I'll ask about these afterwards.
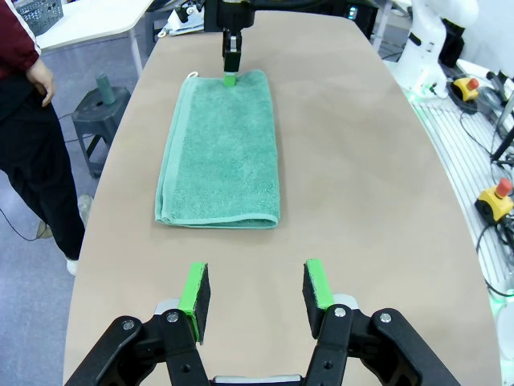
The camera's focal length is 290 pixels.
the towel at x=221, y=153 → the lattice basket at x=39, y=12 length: 111.6 cm
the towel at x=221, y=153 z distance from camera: 44.5 cm
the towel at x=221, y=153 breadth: 18.0 cm
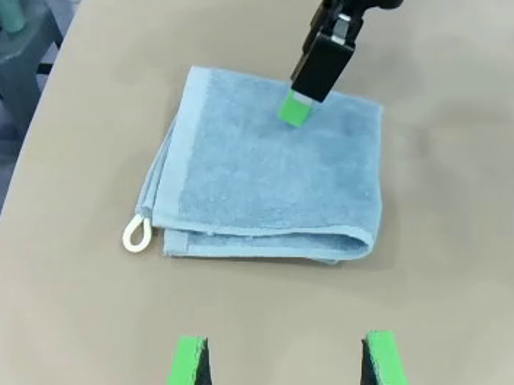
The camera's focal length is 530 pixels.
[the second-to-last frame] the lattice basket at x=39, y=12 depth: 76.0 cm
